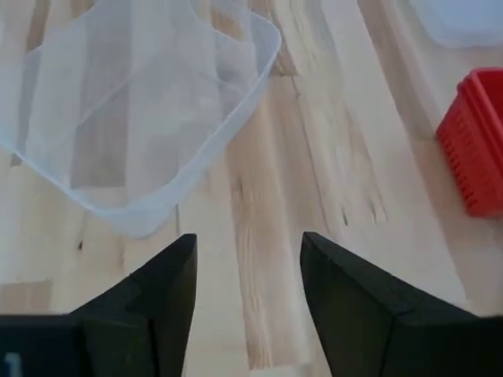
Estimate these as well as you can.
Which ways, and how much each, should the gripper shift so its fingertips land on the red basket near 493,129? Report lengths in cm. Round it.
19 right, then 1 up, then 15 forward
